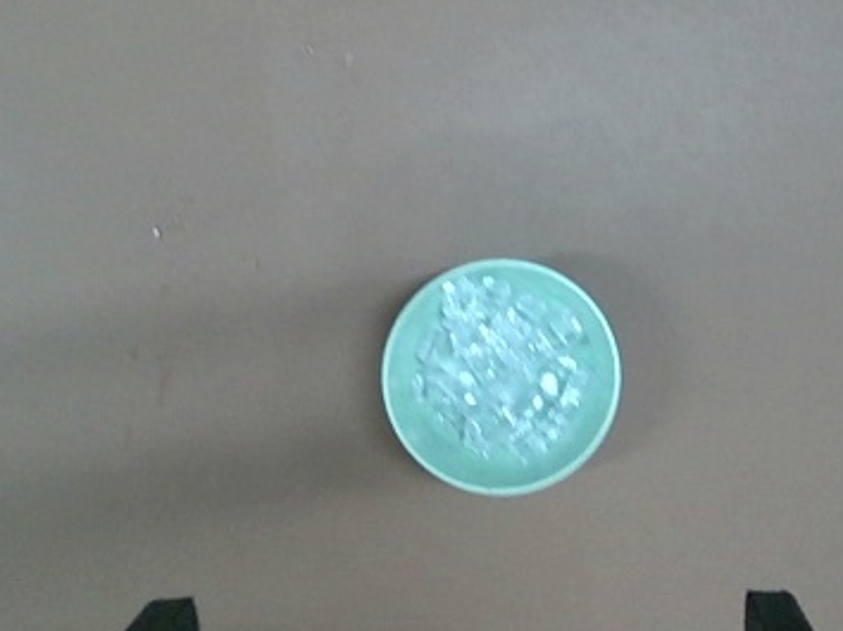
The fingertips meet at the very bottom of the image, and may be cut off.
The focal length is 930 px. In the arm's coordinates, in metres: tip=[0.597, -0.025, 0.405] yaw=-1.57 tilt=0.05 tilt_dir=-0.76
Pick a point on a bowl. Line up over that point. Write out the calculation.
Bowl: pixel (410, 415)
Where the gripper would land: (485, 327)
Error right in the picture ≈ -0.045 m
Error up in the picture ≈ -0.051 m
Picture right, in the arm's axes = (cos(yaw), sin(yaw)) = (cos(-1.57), sin(-1.57)) = (0.001, -1.000)
Picture up, in the arm's axes = (-sin(yaw), cos(yaw)) = (1.000, 0.001)
Move = error right * picture right + error up * picture up = -0.045 * (0.001, -1.000) + (-0.051) * (1.000, 0.001) = (-0.051, 0.045) m
Target = tip + move = (0.597, -0.025) + (-0.051, 0.045) = (0.546, 0.020) m
Length of the move = sqrt((-0.051)^2 + 0.045^2) = 0.068 m
Lined up before the move (within 0.02 m)? 0.068 >= 0.02, so no
